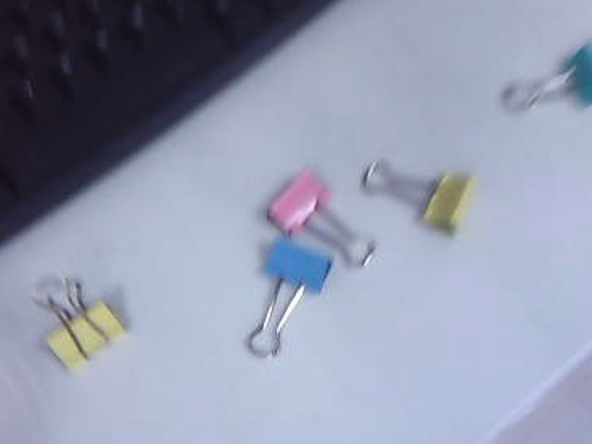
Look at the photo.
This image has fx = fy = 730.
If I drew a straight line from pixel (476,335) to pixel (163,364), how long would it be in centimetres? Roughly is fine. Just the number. 13
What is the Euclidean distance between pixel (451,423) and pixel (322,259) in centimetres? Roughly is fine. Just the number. 8
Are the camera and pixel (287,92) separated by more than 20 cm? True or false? True
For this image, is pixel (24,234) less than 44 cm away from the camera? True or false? True
